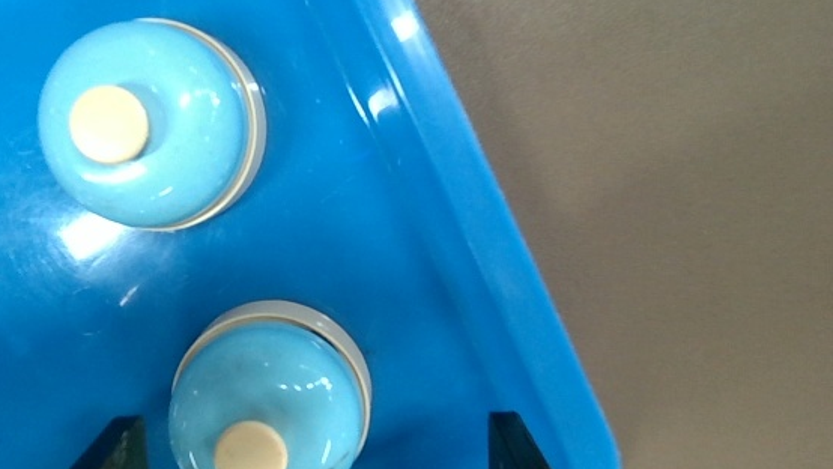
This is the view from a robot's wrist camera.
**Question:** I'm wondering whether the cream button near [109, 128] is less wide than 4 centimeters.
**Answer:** Yes.

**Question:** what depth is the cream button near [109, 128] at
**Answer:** Around 14.3 centimeters.

